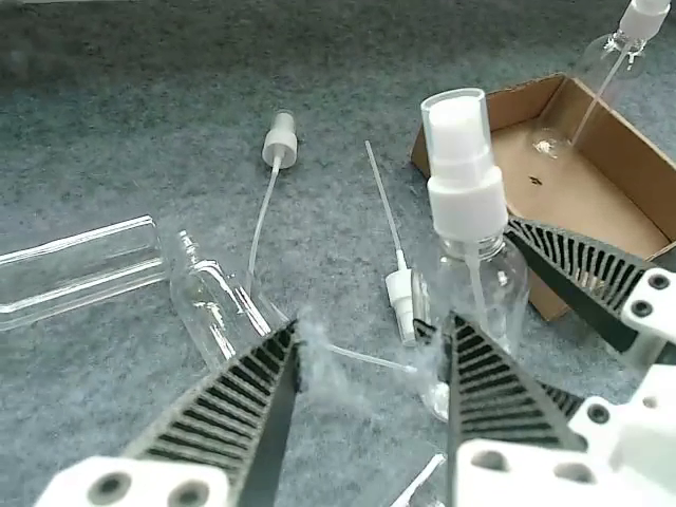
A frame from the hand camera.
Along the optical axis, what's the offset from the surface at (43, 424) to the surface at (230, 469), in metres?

Roughly -0.142 m

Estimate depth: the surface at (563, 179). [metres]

Roughly 0.371 m

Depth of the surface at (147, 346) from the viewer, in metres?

Roughly 0.250 m

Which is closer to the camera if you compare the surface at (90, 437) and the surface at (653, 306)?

The surface at (653, 306)

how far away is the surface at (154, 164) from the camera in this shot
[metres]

Roughly 0.317 m

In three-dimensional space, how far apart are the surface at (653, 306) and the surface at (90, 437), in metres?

Roughly 0.234 m

